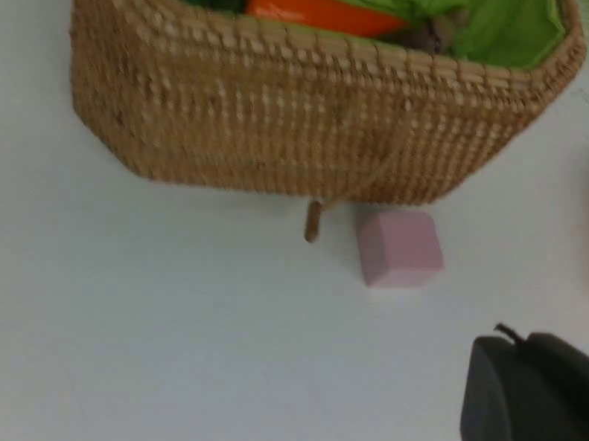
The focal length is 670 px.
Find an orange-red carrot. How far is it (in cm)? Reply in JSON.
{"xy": [283, 1], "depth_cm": 40.6}
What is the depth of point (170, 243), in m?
0.385
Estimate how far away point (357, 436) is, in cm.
36.4
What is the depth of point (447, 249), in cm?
42.8
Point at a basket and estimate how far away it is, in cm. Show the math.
Location: (230, 101)
Edge pixels: (71, 73), (575, 73)
Span in the image = 575 - 71 = 504 px
Real span: about 26.3 cm
Depth = focal length * real span / span in the image = 670 * 26.3 / 504 = 35.0 cm
